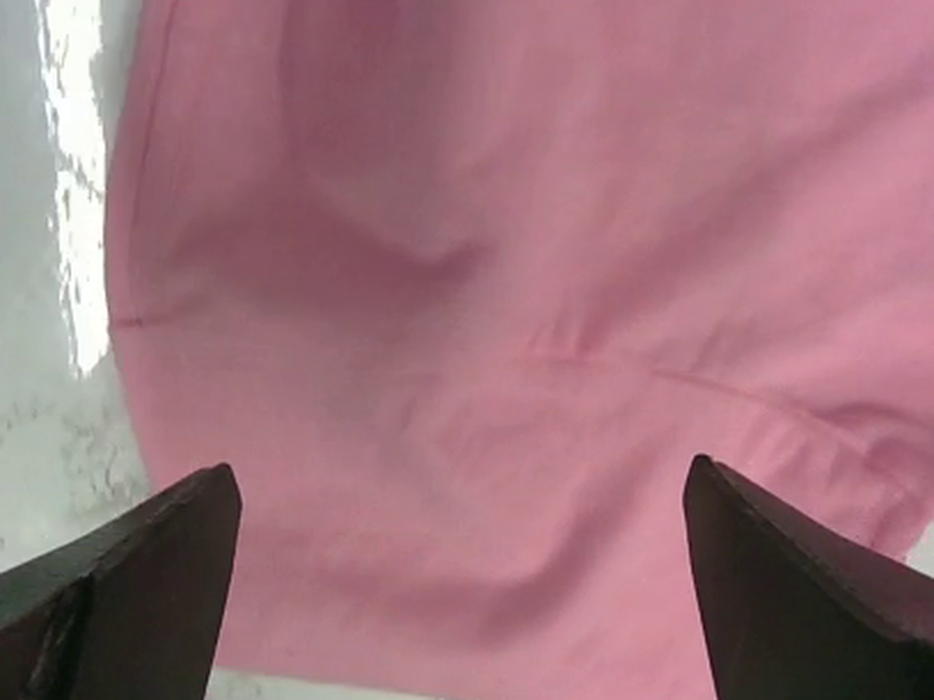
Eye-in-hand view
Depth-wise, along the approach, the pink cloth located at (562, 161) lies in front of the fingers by 8 centimeters.
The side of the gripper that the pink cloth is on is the right.
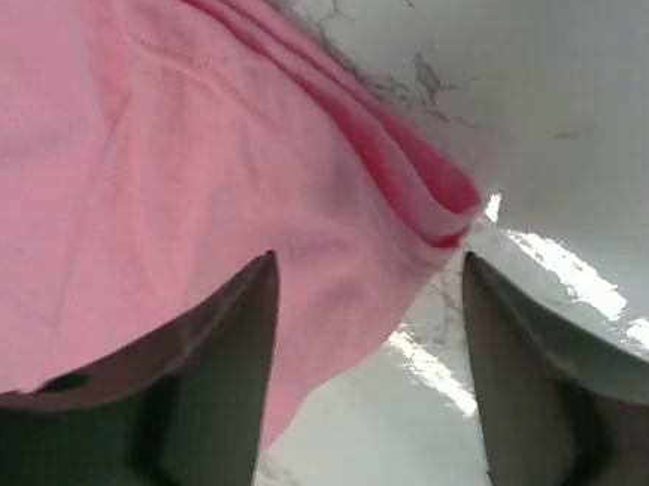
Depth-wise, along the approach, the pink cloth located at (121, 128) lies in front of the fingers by 7 centimeters.
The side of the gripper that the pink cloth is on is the left.
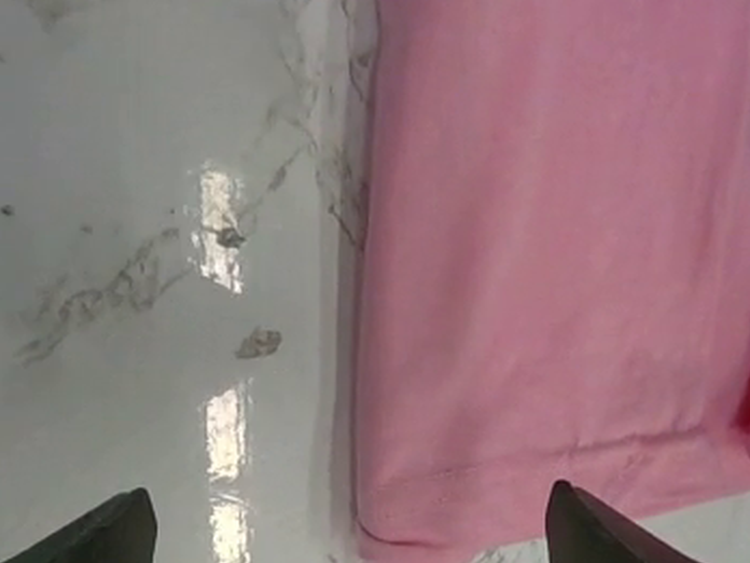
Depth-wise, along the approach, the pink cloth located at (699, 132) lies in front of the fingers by 12 centimeters.
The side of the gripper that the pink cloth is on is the right.
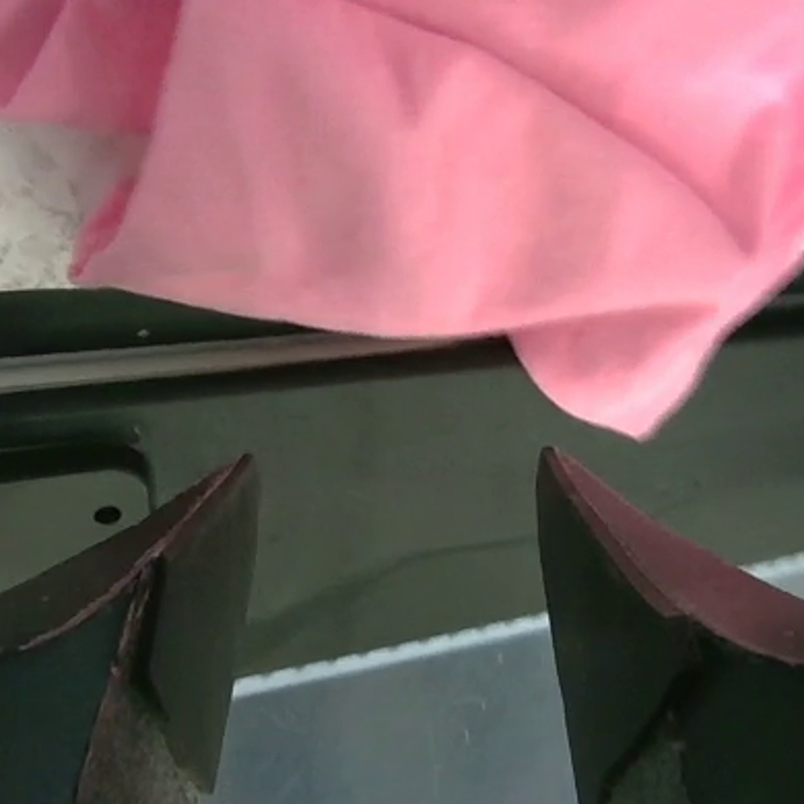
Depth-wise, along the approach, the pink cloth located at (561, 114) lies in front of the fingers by 7 centimeters.
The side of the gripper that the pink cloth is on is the right.
